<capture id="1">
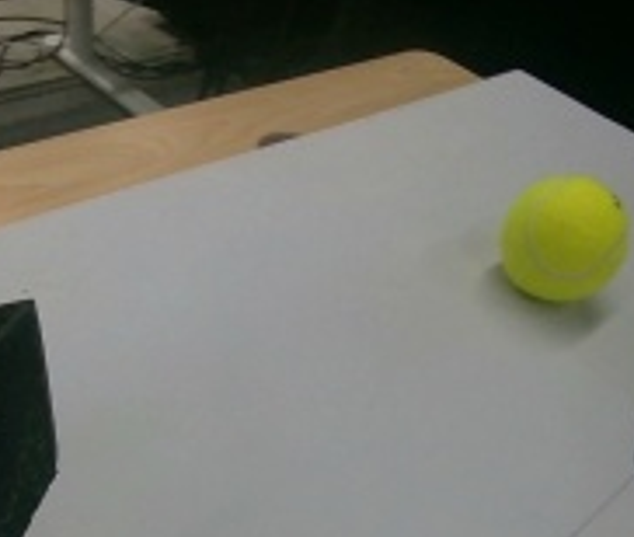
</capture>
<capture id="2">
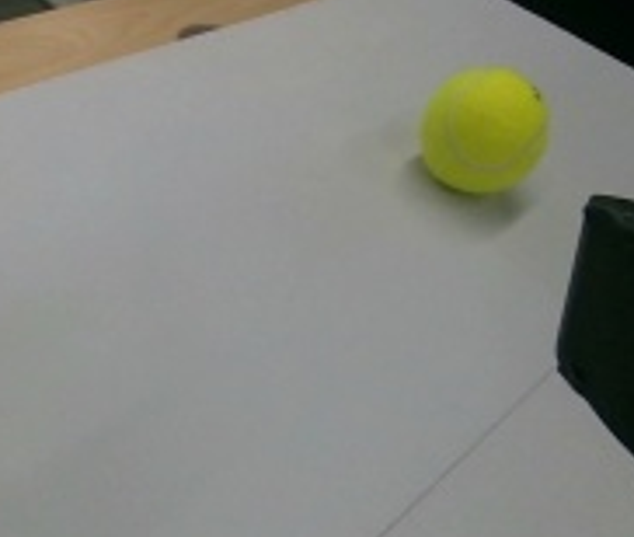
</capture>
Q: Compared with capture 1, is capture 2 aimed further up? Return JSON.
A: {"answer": "no"}
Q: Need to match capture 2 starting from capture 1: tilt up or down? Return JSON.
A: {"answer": "down"}
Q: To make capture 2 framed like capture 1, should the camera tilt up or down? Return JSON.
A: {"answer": "up"}
